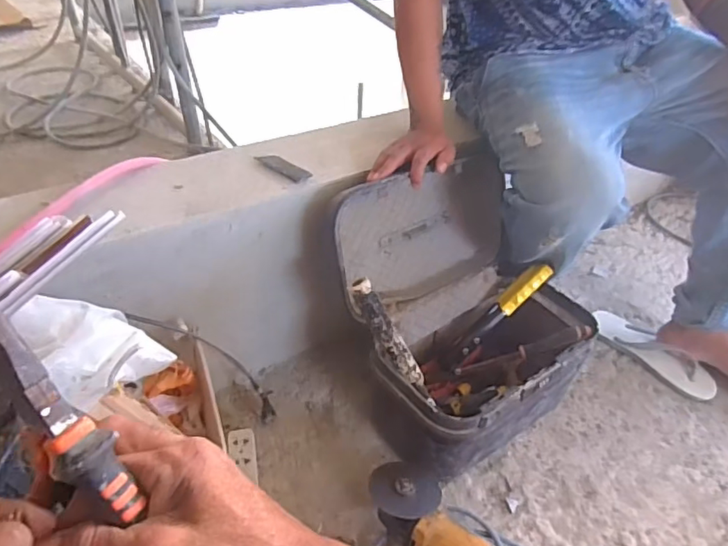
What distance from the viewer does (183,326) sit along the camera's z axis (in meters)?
0.770

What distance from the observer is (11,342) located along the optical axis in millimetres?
215

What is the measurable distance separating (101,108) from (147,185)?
1089 millimetres

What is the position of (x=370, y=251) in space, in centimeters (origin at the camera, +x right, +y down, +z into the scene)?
(1.0, -3.4, 85.8)

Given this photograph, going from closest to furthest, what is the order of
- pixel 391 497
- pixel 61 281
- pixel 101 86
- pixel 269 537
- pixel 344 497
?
1. pixel 269 537
2. pixel 61 281
3. pixel 391 497
4. pixel 344 497
5. pixel 101 86

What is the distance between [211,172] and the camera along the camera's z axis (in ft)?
2.576

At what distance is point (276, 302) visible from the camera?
0.897 metres

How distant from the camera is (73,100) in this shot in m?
1.647

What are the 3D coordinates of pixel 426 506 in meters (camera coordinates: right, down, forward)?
(0.081, 0.302, 0.700)

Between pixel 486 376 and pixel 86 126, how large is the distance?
52.11 inches

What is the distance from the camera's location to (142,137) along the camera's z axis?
5.078 ft

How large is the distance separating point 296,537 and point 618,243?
1.263 meters

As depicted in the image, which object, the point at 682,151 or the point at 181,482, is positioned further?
the point at 682,151

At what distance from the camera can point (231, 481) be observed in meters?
0.250

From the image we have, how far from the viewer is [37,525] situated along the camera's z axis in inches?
9.17

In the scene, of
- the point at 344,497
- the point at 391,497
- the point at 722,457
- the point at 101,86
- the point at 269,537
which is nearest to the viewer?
the point at 269,537

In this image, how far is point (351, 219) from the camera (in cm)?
82.0

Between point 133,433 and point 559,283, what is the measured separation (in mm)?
1066

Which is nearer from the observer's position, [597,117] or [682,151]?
[597,117]

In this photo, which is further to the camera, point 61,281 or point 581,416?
point 581,416

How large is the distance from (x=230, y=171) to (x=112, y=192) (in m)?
0.162

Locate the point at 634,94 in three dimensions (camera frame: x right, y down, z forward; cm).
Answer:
(40.1, -26.5, 80.3)

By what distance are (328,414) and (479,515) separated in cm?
28.1
